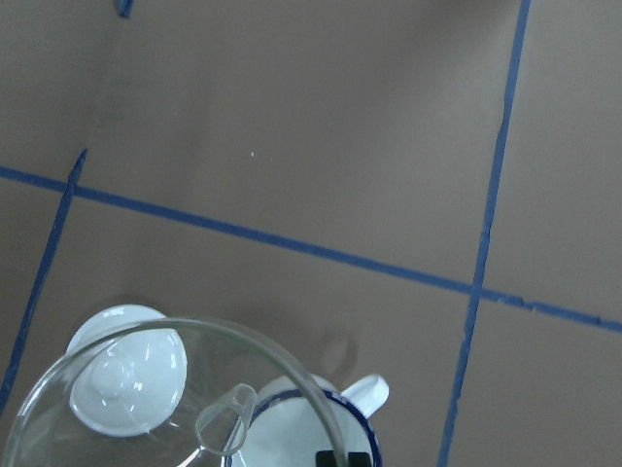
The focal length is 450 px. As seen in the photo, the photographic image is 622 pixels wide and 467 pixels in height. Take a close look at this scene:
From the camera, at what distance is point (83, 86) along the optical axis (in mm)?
440

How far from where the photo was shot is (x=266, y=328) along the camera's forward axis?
42.4 cm

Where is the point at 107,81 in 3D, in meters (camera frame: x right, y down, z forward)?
(-0.200, -0.152, 0.444)

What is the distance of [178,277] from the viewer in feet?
1.39

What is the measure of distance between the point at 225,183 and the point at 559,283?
0.35 metres

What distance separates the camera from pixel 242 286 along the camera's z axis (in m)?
0.43

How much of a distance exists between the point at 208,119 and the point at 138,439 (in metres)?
0.30

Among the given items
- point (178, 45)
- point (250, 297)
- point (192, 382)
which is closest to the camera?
point (192, 382)

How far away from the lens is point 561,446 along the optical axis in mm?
431

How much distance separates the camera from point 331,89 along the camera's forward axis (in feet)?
1.50

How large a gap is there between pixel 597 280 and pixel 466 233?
5.58 inches

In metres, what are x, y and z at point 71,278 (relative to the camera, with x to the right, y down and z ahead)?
(-0.221, 0.040, 0.415)

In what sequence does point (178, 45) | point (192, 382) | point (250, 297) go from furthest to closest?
point (178, 45) > point (250, 297) > point (192, 382)

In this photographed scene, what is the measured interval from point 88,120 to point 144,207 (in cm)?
10.3

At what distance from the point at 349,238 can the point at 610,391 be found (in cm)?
29.8

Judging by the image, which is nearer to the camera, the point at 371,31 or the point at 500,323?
the point at 500,323

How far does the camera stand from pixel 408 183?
45.3 centimetres

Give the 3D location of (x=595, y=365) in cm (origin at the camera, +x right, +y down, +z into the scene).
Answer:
(28.1, 12.8, 44.4)

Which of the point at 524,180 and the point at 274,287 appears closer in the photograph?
the point at 274,287

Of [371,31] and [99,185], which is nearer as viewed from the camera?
[99,185]

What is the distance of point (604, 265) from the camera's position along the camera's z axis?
0.46m

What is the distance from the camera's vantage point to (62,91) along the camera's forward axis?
17.23 inches

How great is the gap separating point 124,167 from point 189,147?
6.4 centimetres
